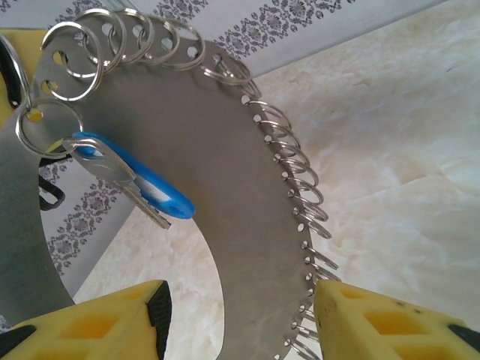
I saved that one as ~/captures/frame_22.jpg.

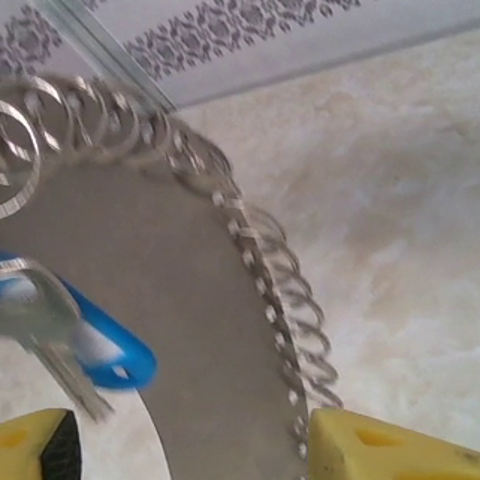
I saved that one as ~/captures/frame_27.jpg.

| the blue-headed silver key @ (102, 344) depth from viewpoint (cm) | 12.4 |
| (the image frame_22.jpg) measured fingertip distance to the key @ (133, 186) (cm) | 5.3 |
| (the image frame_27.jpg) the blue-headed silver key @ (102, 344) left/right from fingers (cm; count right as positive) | -1.9 |
